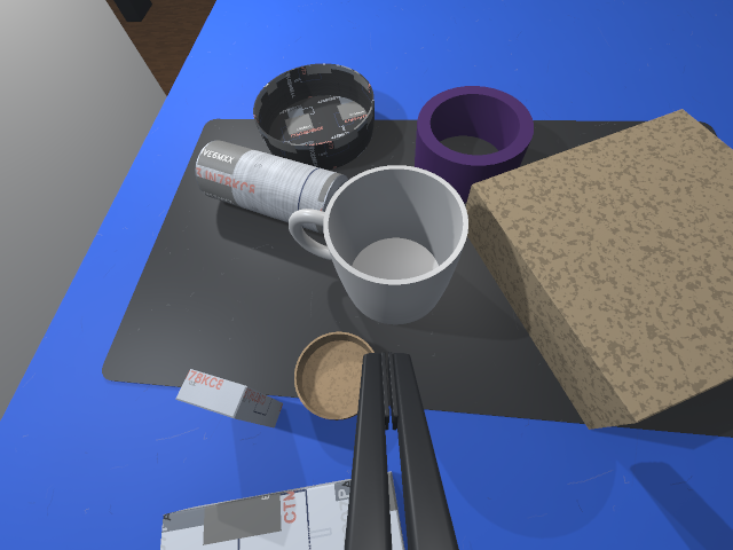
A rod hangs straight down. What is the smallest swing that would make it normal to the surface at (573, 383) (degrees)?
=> 90°.
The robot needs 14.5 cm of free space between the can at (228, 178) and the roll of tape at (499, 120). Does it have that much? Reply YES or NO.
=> NO.
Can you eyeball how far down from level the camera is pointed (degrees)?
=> 63°.
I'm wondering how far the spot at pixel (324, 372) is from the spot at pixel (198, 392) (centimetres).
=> 9.2 cm.
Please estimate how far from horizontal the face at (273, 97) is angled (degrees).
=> 87°.
